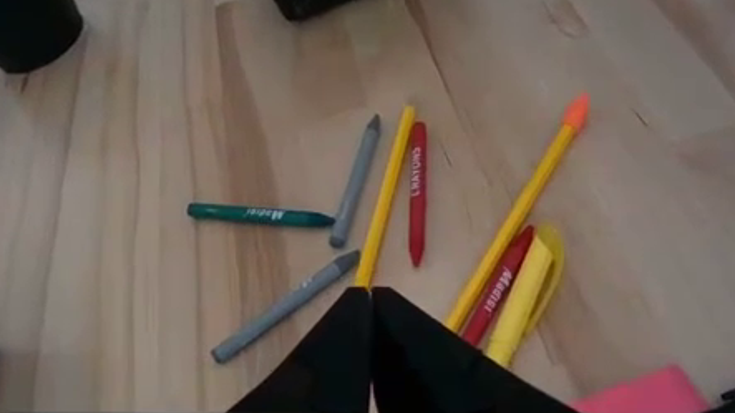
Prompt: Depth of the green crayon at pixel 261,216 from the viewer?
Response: It's roughly 29.4 cm from the lens.

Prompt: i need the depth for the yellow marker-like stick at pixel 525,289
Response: It's about 24.2 cm away.

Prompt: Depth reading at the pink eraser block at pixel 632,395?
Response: About 21.5 cm.

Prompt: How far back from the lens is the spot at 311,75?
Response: I'd say 35.8 cm.

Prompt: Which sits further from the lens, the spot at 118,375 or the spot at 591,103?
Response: Probably the spot at 591,103.

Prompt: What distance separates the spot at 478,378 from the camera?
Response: I'd estimate 6.8 cm.

